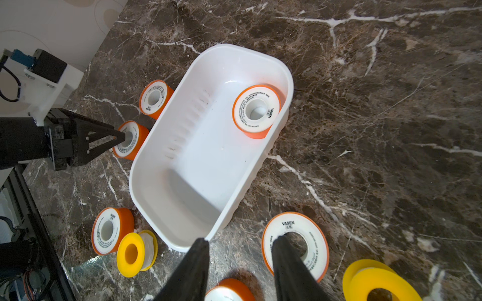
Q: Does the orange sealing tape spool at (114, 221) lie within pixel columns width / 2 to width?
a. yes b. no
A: b.
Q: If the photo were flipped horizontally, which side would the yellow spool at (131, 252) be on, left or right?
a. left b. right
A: b.
